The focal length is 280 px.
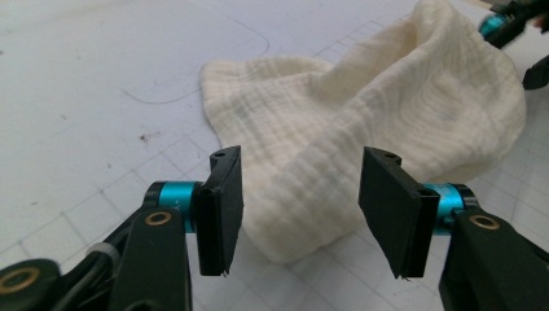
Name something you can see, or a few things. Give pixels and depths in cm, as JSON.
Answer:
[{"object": "cloth", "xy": [361, 110], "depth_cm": 14.1}]

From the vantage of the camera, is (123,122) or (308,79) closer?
(123,122)

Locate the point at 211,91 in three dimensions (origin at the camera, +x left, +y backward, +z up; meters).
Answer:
(0.049, -0.221, 0.050)

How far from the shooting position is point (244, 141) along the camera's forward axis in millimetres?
188

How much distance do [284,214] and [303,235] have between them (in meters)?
0.02

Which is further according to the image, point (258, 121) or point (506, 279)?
point (258, 121)

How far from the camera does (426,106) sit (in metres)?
0.16

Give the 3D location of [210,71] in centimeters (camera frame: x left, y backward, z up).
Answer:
(5.4, -23.8, 7.0)

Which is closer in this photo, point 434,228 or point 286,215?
point 434,228

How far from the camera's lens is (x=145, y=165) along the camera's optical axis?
16.9cm

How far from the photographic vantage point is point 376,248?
0.15 metres

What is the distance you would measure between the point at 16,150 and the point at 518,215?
0.31m

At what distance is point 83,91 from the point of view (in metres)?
0.20

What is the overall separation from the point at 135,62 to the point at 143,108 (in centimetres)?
6.1

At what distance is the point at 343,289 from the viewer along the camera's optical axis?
0.14 meters

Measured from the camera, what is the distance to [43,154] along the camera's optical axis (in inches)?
6.50

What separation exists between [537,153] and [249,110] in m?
0.23

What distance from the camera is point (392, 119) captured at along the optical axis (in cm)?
15.2
